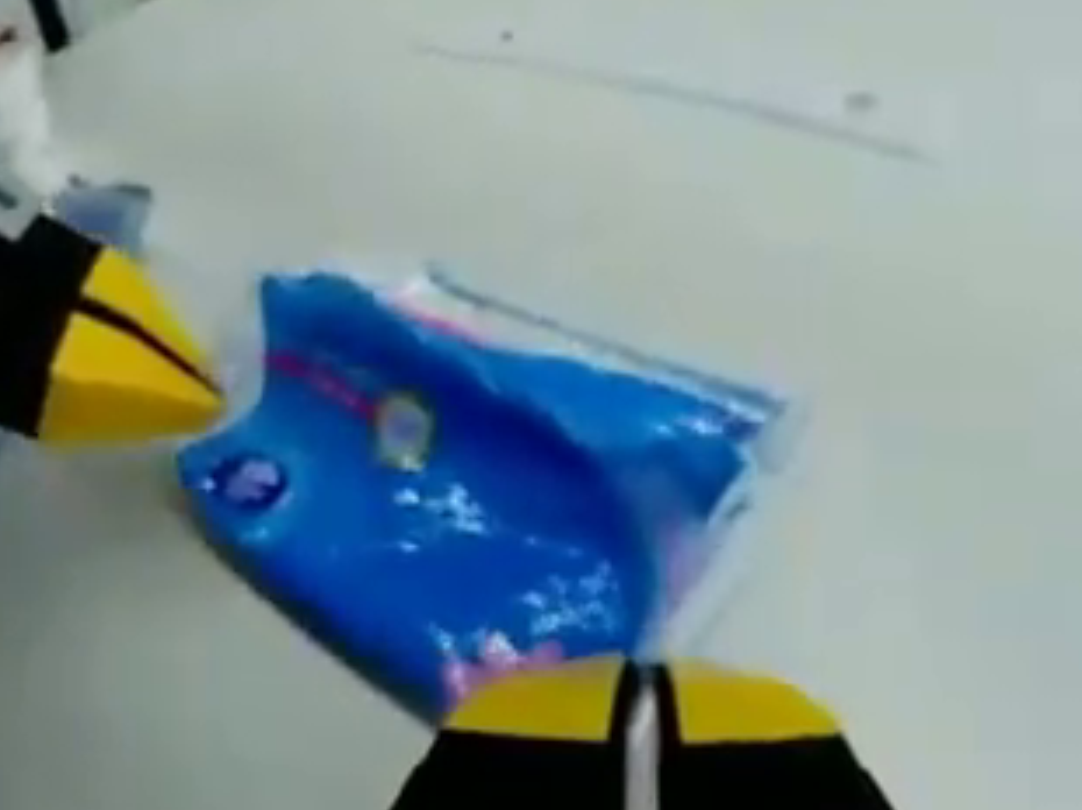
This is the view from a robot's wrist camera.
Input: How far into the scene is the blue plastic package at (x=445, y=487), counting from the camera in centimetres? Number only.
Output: 16.1
